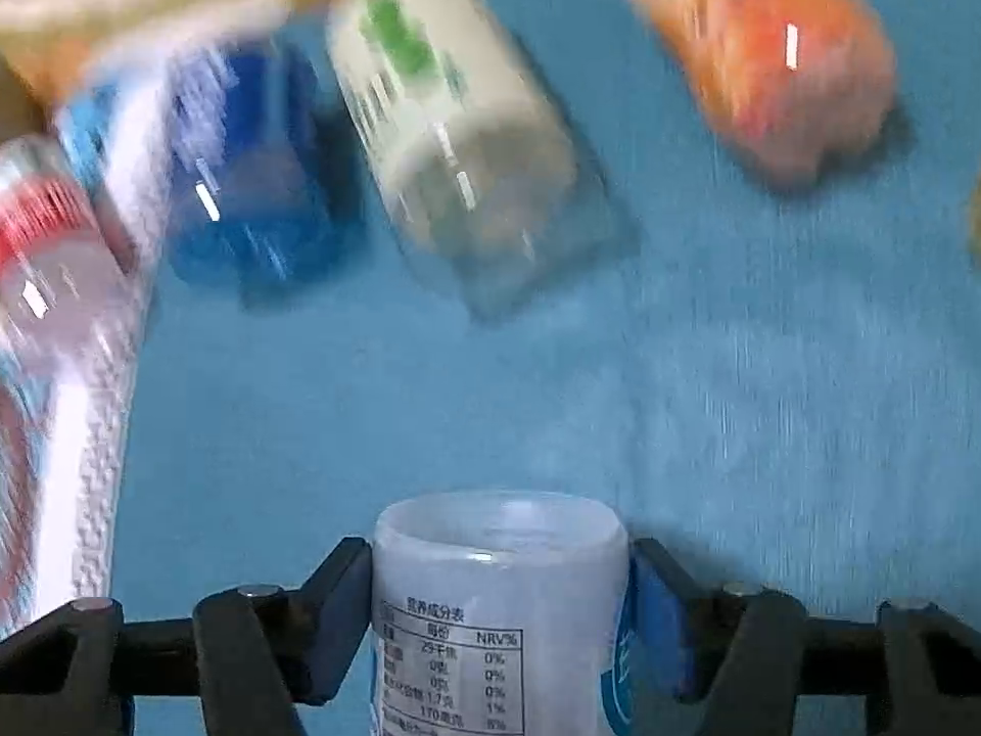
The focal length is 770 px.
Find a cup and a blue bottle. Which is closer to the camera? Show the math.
Cup: pixel (502, 643), depth ≈ 11.8 cm
Blue bottle: pixel (252, 224), depth ≈ 25.1 cm
Compare the depths: 11.8 < 25.1
Closer: cup
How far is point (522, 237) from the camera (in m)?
0.24
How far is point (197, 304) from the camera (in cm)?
31.4
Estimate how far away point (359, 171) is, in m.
0.29
